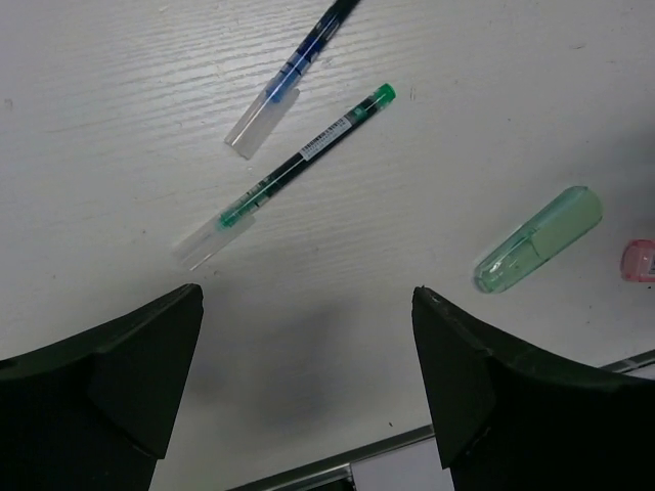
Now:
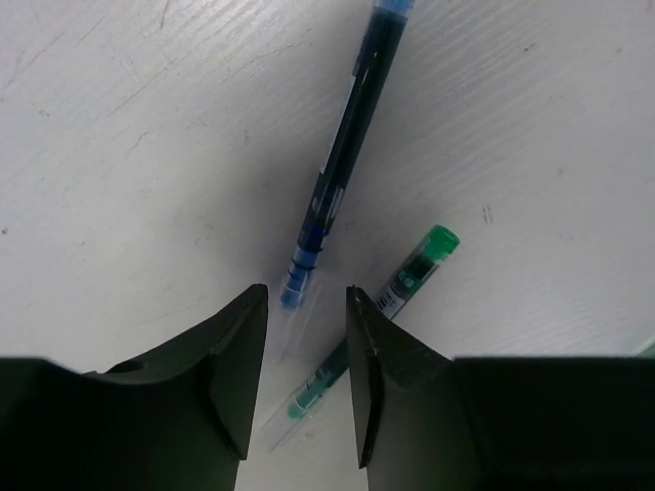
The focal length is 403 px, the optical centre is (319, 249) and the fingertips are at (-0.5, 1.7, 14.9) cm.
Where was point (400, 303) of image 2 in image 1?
[348, 126]
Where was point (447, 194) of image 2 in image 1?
[395, 67]
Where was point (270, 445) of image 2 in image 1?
[184, 266]
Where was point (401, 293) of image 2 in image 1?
[351, 118]
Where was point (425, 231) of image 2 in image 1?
[377, 86]
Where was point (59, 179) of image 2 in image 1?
out of view
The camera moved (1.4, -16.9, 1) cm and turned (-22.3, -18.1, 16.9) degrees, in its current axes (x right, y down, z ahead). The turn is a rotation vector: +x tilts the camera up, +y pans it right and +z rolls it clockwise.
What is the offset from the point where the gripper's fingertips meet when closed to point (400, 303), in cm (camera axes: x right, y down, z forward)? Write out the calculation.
Match in image 1: (348, 126)
Lens distortion: small
Corrected for the turn = (348, 126) rotated by (22.3, 18.1, -16.9) degrees = (428, -124)
Shift in y = -124 - 303 = -427 px
Pixels from centre = -124 - 249 = -373 px
Depth = (focal length · move down - pixels from centre · move ahead) / shift = (403 · (-16.9) - (-373) · 1) / (-427) = (-6810.7 - (-373)) / (-427) = -6437.7 / (-427) = 15.1 cm
Right of the camera = (x - centre x) · depth / focal length = (400 - 319) · 15.1 / 403 = 3.0 cm
Down from the camera = (y - centre y) · depth / focal length = (303 - 249) · 15.1 / 403 = 2.0 cm
From the fingertips = (right, down, depth) - fingertips = (3.0, 2.0, 15.1) - (-0.5, 1.7, 14.9) = (3.5, 0.3, 0.2) cm
Between the fingers? maybe
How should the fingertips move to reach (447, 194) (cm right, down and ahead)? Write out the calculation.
Match in image 1: (395, 67)
Lens distortion: small
Corrected for the turn = (395, 67) rotated by (22.3, 18.1, -16.9) degrees = (477, -268)
Shift in y = -268 - 194 = -462 px
Pixels from centre = -268 - 249 = -517 px
Depth = (focal length · move down - pixels from centre · move ahead) / shift = (403 · (-16.9) - (-517) · 1) / (-462) = (-6810.7 - (-517)) / (-462) = -6293.7 / (-462) = 13.6 cm
Right of the camera = (x - centre x) · depth / focal length = (447 - 319) · 13.6 / 403 = 4.3 cm
Down from the camera = (y - centre y) · depth / focal length = (194 - 249) · 13.6 / 403 = -1.9 cm
From the fingertips = (right, down, depth) - fingertips = (4.3, -1.9, 13.6) - (-0.5, 1.7, 14.9) = (4.8, -3.6, -1.3) cm
Between the fingers? no
